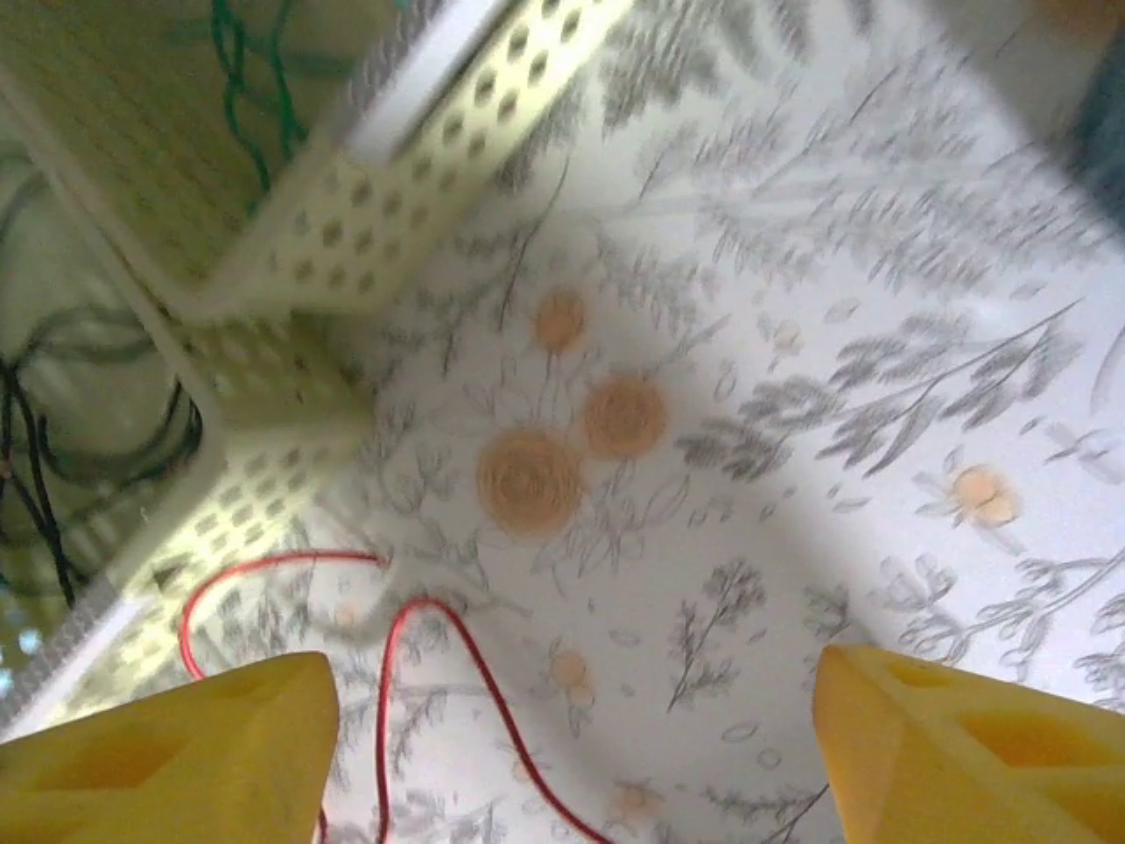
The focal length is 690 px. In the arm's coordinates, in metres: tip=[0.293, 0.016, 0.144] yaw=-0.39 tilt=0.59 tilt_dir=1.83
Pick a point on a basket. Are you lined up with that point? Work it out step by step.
Basket: at (118, 109)
Spot straight below the gripper: (729, 542)
Gap right in the picture ≈ -0.194 m
Gap up in the picture ≈ 0.148 m
Picture right, in the arm's axes = (cos(yaw), sin(yaw)) = (cos(-0.39), sin(-0.39)) = (0.925, -0.380)
Picture up, in the arm's axes = (-sin(yaw), cos(yaw)) = (0.380, 0.925)
Move = gap right × picture right + gap up × picture up = -0.194 × (0.925, -0.380) + 0.148 × (0.380, 0.925) = (-0.123, 0.211) m
New position = tip + move = (0.293, 0.016) + (-0.123, 0.211) = (0.170, 0.227) m
Length of the move = √((-0.123)² + 0.211²) = 0.244 m
Lined up (within 0.02 m)? 0.244 ≥ 0.02, so no
